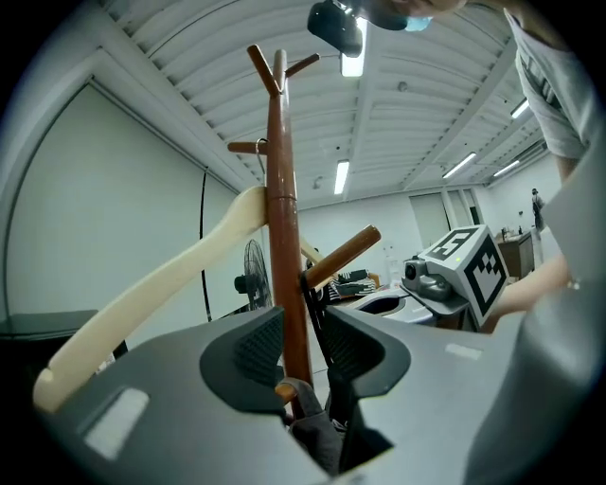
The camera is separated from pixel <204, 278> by 137.5 cm.
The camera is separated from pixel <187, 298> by 108.8 cm.
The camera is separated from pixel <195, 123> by 107.8 cm.
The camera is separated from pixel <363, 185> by 344.0 cm.
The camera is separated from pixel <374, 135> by 183.9 cm.
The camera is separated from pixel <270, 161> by 14.9 cm.
